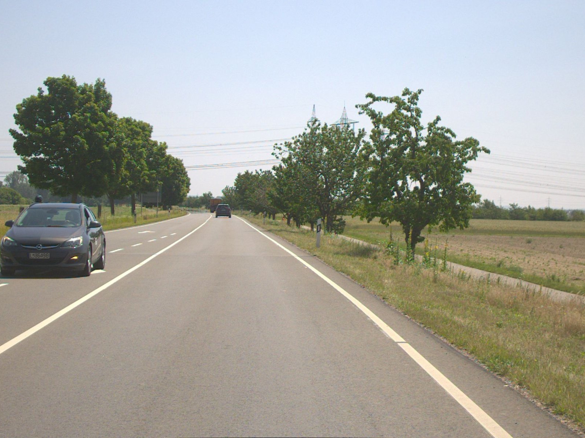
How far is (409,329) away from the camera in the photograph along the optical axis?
602 inches

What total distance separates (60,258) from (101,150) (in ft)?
180

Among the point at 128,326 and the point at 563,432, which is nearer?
the point at 563,432

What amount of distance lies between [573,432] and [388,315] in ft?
28.3

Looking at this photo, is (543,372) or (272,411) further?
(543,372)

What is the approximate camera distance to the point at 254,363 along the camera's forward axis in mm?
11912

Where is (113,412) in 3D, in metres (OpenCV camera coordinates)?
(-1.29, 1.40, 9.04)

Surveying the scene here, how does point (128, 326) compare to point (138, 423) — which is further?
point (128, 326)

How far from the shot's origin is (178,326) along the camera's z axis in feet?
50.2

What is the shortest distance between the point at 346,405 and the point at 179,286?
13.1 m

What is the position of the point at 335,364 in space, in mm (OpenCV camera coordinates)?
(407, 1367, 11821)

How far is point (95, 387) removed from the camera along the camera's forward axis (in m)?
10.2

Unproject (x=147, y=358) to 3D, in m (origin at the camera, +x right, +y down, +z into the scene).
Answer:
(-1.42, 1.36, 12.26)

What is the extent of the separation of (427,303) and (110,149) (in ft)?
197

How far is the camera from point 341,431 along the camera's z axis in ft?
27.6

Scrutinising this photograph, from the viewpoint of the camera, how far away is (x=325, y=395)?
9.96 m

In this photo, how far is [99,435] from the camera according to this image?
8151 mm

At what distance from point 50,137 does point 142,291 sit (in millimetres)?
56682

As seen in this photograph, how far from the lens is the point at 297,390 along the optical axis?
10135 millimetres

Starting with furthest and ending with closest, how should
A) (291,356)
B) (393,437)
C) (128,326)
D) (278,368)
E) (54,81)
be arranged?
(54,81) → (128,326) → (291,356) → (278,368) → (393,437)

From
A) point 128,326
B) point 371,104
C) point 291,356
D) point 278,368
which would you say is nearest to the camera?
point 278,368

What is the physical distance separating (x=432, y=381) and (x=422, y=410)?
149cm

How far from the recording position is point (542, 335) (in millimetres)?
15191
